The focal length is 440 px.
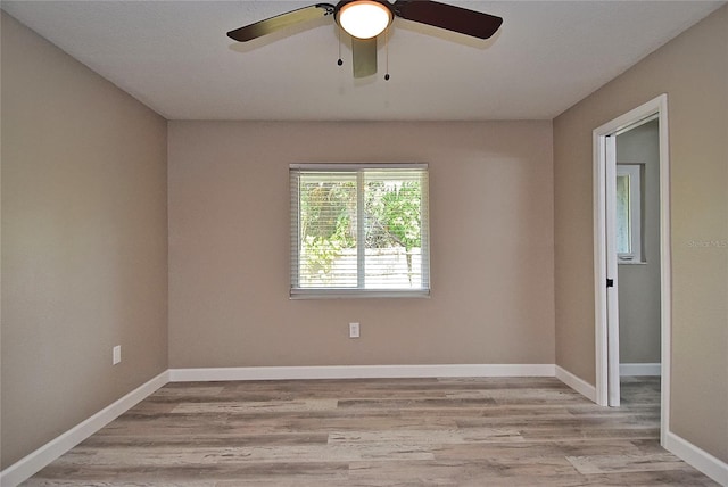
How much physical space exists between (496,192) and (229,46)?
8.34ft

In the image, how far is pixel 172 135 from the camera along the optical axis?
3.95m

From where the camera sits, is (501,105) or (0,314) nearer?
(0,314)

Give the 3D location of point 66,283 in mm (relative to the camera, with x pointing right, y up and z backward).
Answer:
(-1755, -238, -2607)

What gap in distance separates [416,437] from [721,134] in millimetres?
2307

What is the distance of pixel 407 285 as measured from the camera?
3.98 m

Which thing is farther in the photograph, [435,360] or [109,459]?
[435,360]

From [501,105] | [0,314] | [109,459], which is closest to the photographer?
[0,314]

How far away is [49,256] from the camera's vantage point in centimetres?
247

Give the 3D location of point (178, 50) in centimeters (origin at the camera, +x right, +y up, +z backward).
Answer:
(-109, 113, -259)

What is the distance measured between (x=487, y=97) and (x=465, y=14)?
1.79m

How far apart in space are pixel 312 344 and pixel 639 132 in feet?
11.5

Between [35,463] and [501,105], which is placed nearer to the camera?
[35,463]

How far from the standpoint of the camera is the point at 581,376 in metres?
3.52

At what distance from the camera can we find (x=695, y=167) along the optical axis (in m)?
2.33

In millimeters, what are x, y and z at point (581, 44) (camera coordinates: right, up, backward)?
(1258, 1146, -2553)

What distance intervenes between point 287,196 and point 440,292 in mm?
1631

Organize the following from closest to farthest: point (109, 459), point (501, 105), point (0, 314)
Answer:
point (0, 314) < point (109, 459) < point (501, 105)

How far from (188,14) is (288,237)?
2.06m

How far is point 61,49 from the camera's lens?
8.38ft

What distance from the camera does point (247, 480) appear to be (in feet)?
7.38

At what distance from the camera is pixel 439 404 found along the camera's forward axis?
3270 millimetres

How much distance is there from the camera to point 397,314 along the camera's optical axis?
3.98 m
